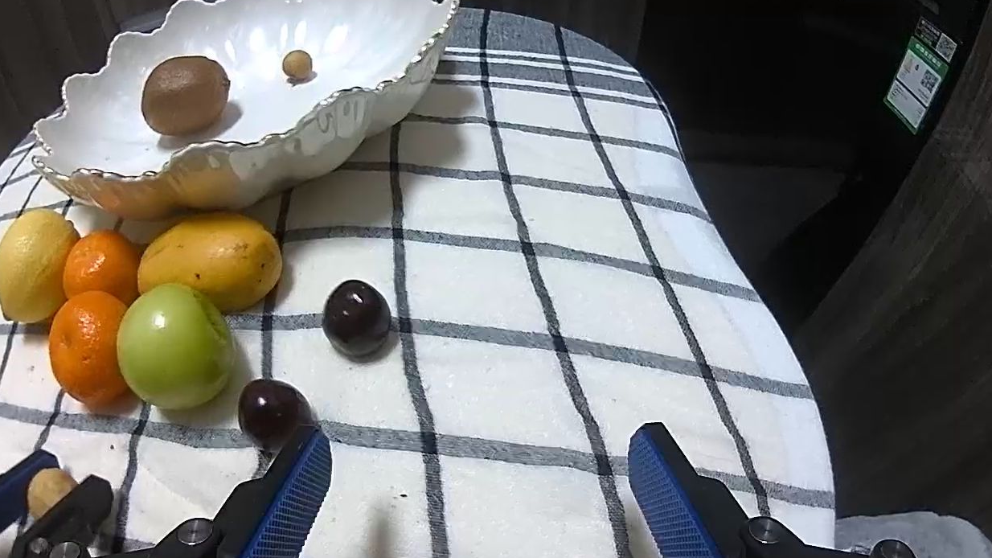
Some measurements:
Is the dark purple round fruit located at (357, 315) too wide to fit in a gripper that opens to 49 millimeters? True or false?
False.
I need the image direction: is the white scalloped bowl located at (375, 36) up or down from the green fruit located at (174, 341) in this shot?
Up.
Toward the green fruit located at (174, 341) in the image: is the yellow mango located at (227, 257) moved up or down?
Down.
